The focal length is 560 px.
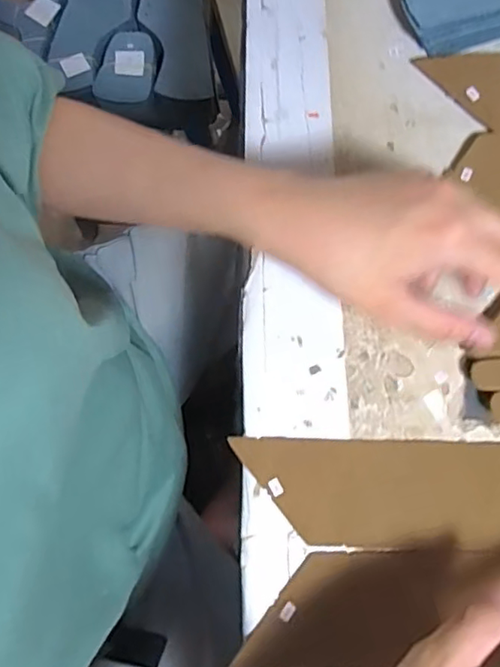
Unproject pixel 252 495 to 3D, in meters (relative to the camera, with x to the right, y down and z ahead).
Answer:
(0.002, 0.083, 0.334)

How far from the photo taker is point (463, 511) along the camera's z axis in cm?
33.0

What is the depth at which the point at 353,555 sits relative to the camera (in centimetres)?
33.3

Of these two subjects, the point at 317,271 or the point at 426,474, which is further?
the point at 426,474

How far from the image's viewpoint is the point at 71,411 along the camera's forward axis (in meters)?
0.263

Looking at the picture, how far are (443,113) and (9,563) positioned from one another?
1.104 ft

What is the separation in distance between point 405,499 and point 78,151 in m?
0.273

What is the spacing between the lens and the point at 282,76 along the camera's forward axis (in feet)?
1.155

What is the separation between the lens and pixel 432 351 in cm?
34.1

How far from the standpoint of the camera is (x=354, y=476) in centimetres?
33.3

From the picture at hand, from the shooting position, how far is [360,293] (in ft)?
0.850

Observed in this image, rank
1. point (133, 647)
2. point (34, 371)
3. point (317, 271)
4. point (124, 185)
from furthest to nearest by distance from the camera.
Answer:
point (133, 647) > point (124, 185) > point (317, 271) > point (34, 371)

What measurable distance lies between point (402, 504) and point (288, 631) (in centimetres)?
8.8

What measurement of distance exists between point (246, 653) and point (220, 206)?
22.9 cm

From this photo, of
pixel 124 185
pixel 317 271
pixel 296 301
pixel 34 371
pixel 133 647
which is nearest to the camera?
pixel 34 371

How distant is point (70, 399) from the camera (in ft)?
0.857

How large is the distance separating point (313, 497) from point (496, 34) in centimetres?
31.9

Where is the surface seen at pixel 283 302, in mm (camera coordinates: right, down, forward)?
(21, -23, 341)

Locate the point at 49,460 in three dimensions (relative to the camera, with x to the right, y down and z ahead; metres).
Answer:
(-0.081, 0.047, 0.244)

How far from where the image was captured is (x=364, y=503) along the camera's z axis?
33.2 cm

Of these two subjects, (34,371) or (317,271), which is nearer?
(34,371)

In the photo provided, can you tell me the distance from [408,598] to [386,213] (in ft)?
0.677
